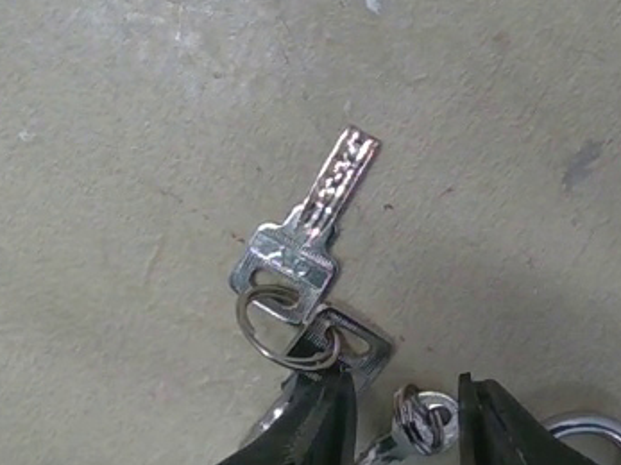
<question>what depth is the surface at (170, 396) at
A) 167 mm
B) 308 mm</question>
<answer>A) 167 mm</answer>
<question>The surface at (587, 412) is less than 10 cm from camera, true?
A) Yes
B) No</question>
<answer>B) No</answer>
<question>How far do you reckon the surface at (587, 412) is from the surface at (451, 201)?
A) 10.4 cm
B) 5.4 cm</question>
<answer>B) 5.4 cm</answer>
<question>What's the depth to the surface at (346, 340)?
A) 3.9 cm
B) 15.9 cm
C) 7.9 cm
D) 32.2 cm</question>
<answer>B) 15.9 cm</answer>
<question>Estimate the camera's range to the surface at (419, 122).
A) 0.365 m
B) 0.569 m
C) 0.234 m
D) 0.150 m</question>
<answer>D) 0.150 m</answer>
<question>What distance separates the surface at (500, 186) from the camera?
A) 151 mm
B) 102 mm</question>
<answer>A) 151 mm</answer>
